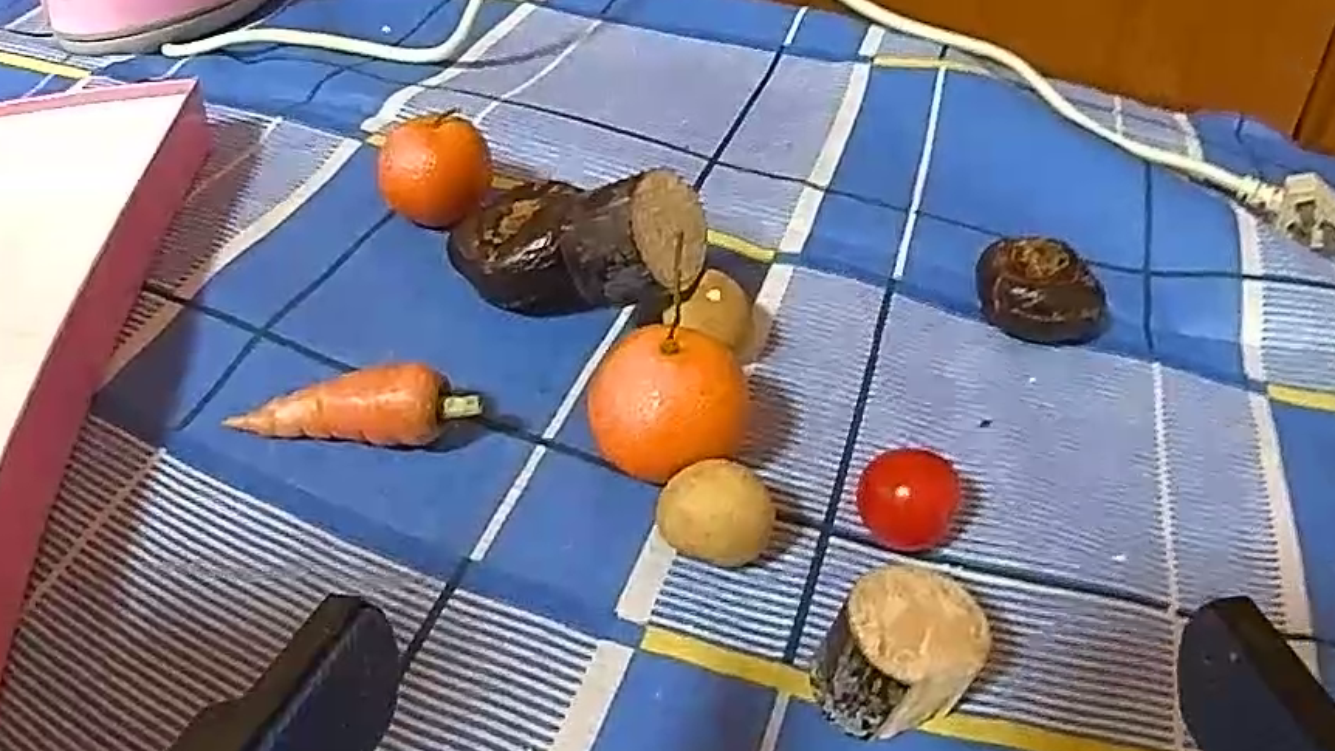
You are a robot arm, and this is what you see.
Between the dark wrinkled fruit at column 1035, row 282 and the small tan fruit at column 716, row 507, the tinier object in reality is the small tan fruit.
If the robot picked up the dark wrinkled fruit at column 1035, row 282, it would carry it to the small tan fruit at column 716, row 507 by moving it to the left in the frame.
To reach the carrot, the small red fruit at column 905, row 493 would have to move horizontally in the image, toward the left.
